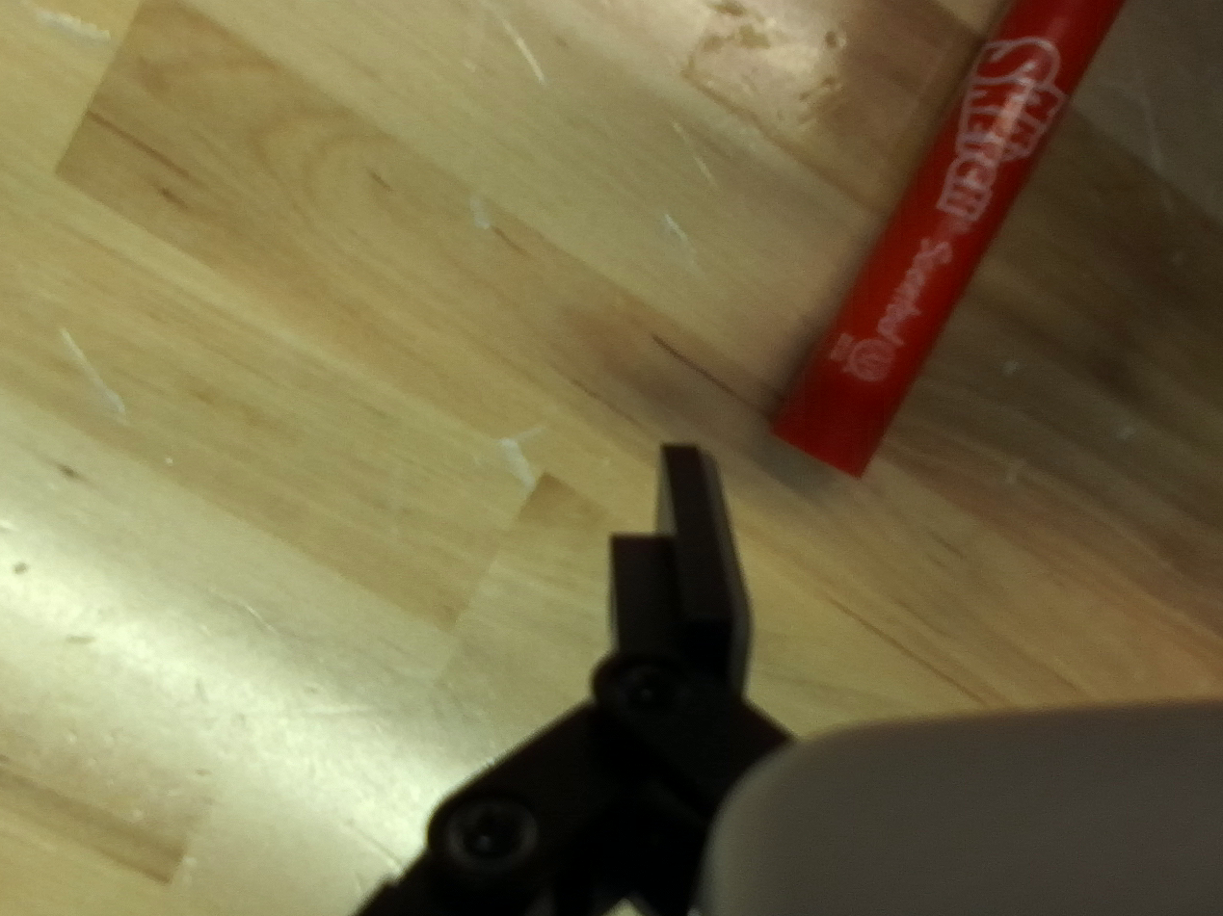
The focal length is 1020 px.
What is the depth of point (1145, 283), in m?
0.193
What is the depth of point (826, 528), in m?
0.196
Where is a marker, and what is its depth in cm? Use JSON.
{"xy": [946, 243], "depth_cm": 17.3}
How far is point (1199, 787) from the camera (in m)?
0.072
